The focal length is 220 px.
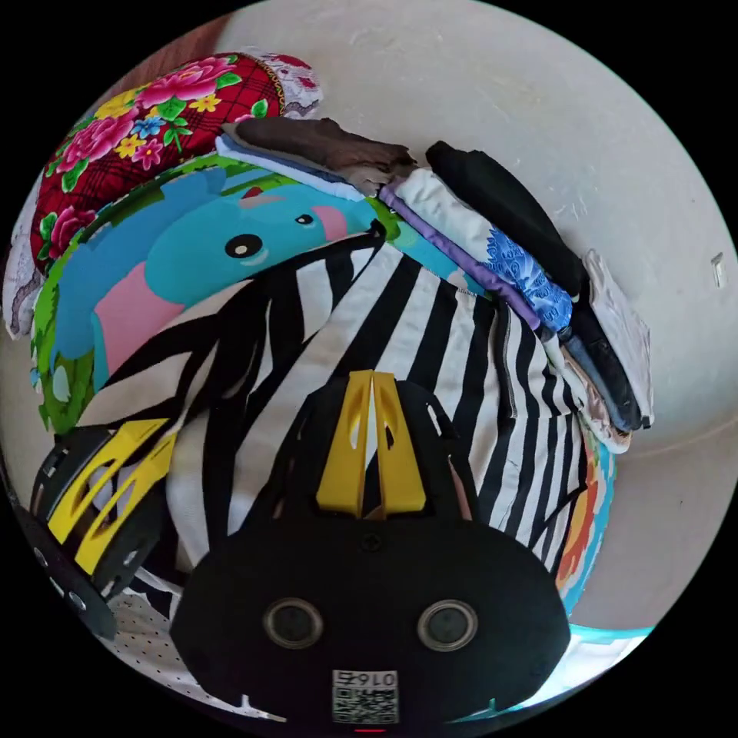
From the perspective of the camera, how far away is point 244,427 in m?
0.168

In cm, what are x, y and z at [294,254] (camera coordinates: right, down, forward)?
(-10.2, -15.7, 25.0)

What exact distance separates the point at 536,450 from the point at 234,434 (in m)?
0.406

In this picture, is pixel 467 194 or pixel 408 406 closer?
pixel 408 406

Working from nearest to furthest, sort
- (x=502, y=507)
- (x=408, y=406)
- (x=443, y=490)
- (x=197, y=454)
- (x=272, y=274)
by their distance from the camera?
(x=443, y=490) → (x=408, y=406) → (x=197, y=454) → (x=272, y=274) → (x=502, y=507)

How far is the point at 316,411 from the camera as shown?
88 millimetres

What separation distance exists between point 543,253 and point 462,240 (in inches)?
5.78

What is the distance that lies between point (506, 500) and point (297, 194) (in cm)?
58.6

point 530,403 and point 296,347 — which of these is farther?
point 530,403

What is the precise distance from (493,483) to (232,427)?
0.298m

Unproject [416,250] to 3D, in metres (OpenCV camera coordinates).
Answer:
(0.077, -0.214, 0.334)

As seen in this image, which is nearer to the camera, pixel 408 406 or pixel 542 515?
pixel 408 406

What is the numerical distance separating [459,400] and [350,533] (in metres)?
0.235

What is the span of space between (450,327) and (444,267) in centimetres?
13.5

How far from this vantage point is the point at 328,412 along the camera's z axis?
8.9 cm

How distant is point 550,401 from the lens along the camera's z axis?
1.027ft

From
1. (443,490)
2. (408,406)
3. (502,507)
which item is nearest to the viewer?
(443,490)

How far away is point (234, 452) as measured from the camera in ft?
0.518

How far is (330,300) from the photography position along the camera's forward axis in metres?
0.233

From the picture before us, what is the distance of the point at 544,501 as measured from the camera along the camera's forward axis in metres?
0.251

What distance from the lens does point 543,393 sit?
309 millimetres

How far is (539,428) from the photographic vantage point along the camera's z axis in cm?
29.1

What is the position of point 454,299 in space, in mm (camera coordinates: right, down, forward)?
(131, -118, 315)
